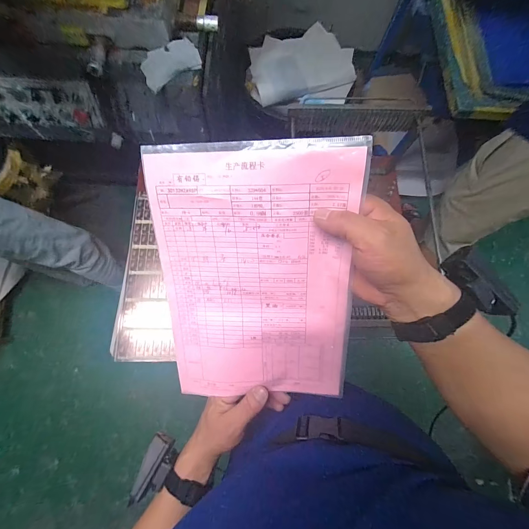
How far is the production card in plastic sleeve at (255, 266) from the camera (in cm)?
29.4
